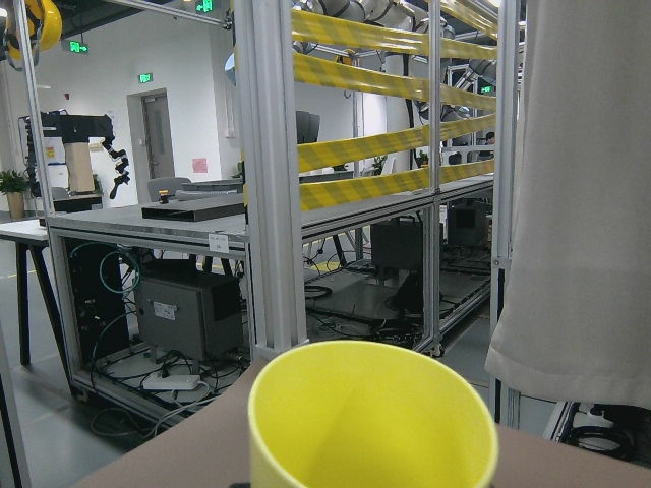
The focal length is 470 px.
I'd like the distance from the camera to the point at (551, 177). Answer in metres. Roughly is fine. 0.79 m
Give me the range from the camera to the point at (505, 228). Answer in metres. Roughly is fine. 0.86 m
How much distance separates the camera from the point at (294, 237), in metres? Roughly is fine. 0.36 m
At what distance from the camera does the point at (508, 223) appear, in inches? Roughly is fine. 34 in
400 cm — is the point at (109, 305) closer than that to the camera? Yes
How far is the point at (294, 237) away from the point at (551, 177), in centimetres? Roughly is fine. 59 cm
